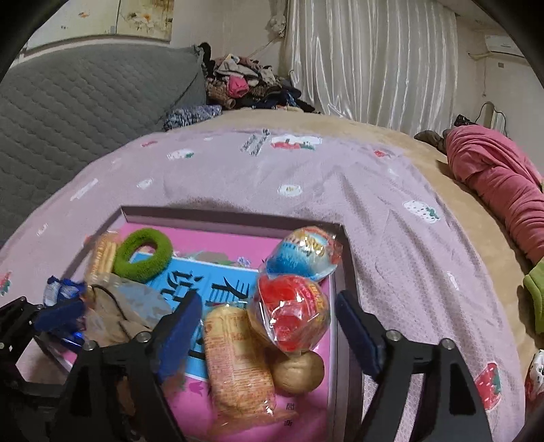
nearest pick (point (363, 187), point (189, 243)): point (189, 243)
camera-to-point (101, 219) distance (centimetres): 26.2
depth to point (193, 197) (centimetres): 28.6
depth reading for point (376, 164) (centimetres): 42.8
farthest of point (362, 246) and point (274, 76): point (274, 76)
